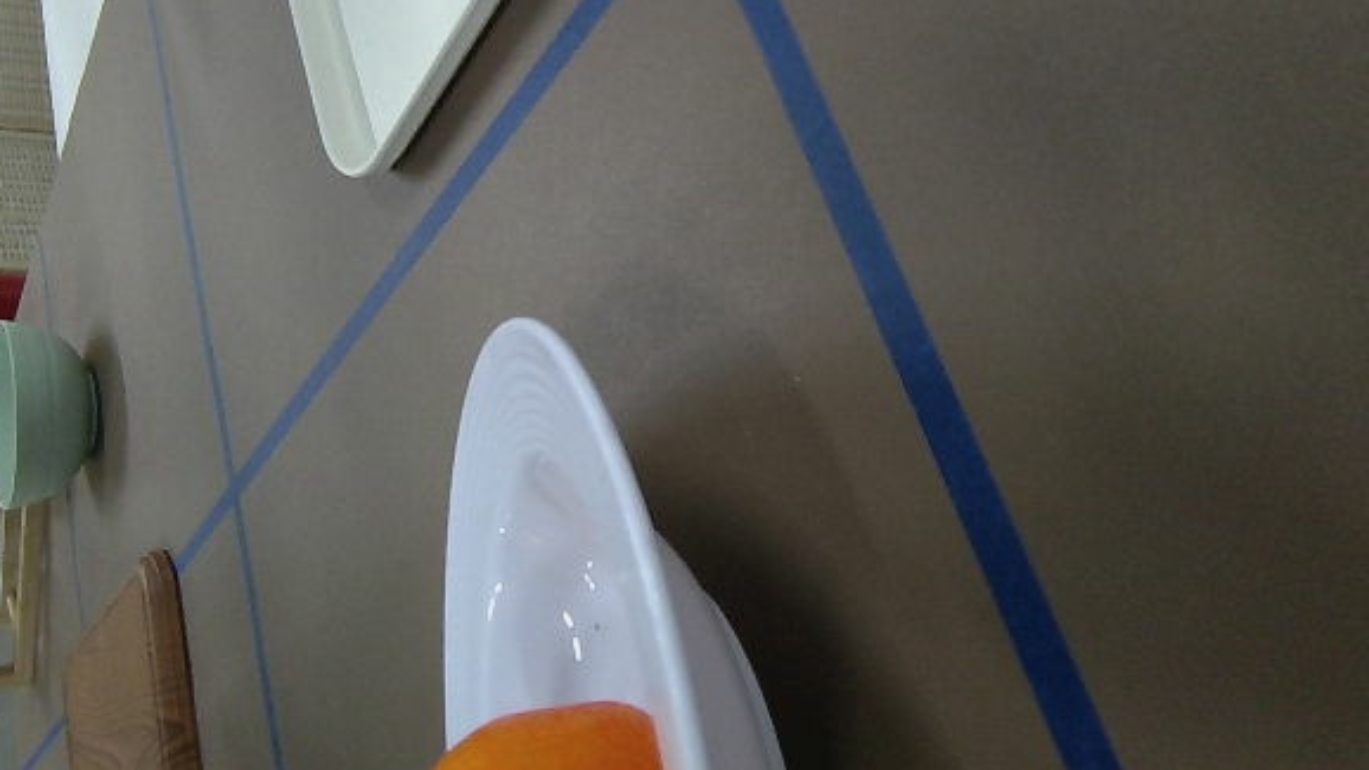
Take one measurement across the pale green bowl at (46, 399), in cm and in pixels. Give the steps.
Real size ≈ 11.8 cm
Opposite edges: (43, 330), (43, 498)
Size in pixels = 498 - 330 = 168 px
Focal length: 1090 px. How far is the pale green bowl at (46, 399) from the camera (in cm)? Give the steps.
Depth = focal length · real size / size in pixels = 1090 · 11.8 / 168 = 76.6 cm
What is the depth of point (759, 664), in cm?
24.0
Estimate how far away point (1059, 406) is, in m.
0.182
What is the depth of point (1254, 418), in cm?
15.7
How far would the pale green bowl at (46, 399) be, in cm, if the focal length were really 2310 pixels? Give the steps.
Depth = focal length · real size / size in pixels = 2310 · 11.8 / 168 = 162.2 cm
